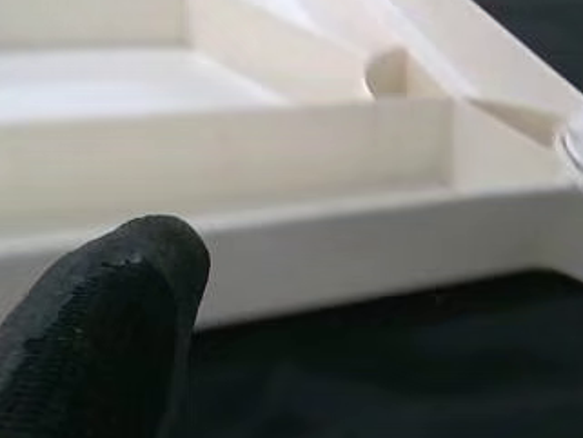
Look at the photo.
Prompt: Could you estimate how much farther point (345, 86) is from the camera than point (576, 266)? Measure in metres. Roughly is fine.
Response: around 0.04 metres

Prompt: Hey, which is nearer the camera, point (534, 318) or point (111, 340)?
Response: point (111, 340)

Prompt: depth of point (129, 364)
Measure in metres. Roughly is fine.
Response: around 0.08 metres

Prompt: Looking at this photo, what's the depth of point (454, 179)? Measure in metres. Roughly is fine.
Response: around 0.28 metres

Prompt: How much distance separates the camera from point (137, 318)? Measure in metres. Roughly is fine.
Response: around 0.08 metres

